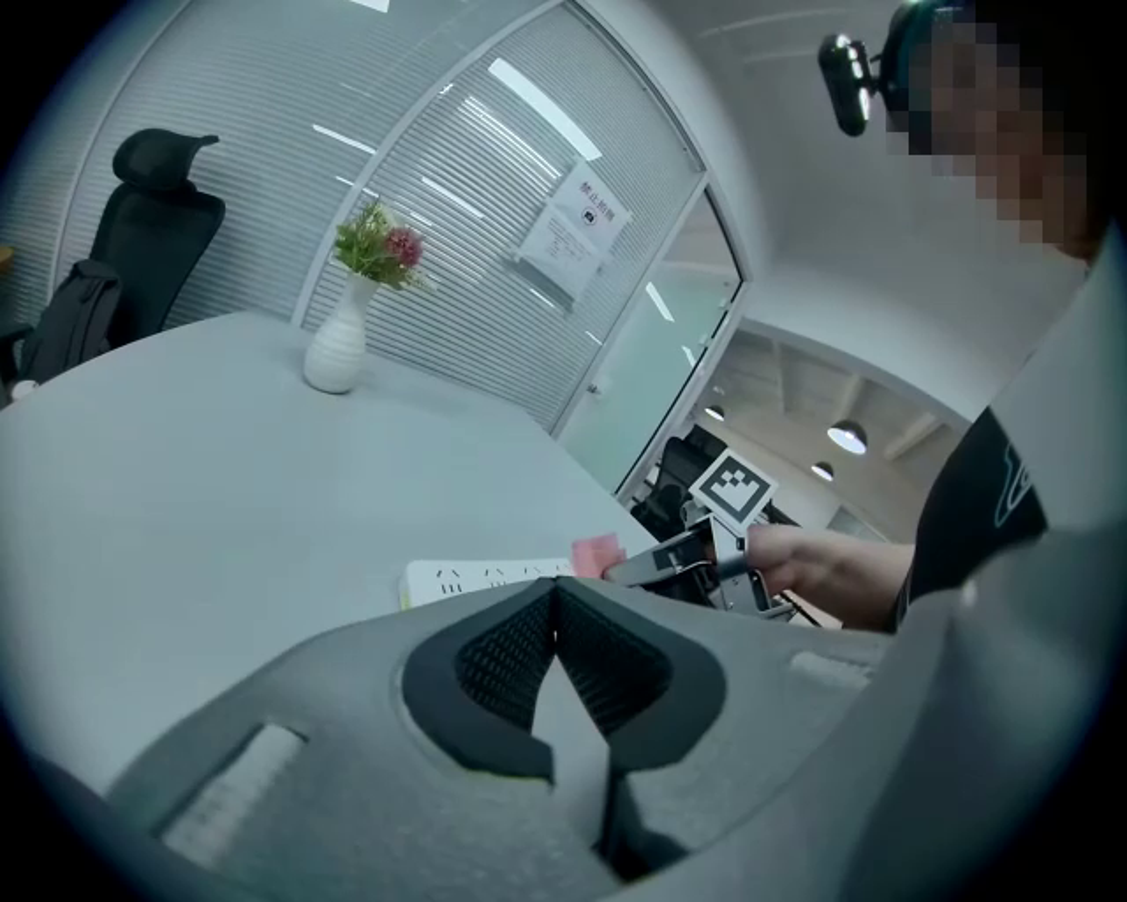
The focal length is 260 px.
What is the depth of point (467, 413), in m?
0.678
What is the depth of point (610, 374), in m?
2.205
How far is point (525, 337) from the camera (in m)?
1.022
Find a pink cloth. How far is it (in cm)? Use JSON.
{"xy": [601, 552], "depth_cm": 28.4}
